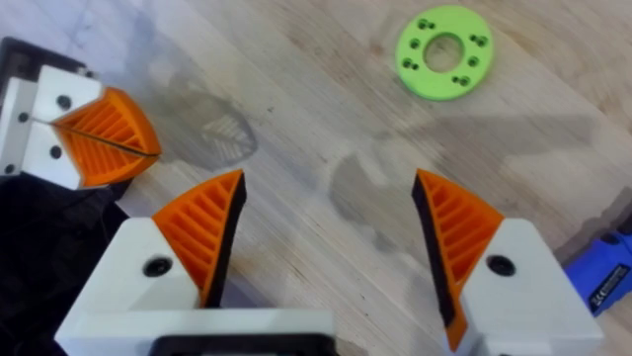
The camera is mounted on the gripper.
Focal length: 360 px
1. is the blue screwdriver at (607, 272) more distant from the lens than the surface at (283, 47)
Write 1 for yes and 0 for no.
0
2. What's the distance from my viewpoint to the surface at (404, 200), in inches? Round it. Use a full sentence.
The surface at (404, 200) lies at roughly 16 in from the camera.
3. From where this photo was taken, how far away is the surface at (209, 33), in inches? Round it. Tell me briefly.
The camera depth at the surface at (209, 33) is 17 in.
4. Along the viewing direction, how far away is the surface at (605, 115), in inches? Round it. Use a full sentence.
Along the camera's viewing axis, the surface at (605, 115) is 13 in out.
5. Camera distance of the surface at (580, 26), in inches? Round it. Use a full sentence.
The surface at (580, 26) appears at a camera distance of 13 in.
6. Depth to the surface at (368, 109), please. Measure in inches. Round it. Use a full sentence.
From the viewpoint of this photo, the surface at (368, 109) is 16 in away.
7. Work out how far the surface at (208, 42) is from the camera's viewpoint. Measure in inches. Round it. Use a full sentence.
The distance between the camera and the surface at (208, 42) comes out to 17 in.
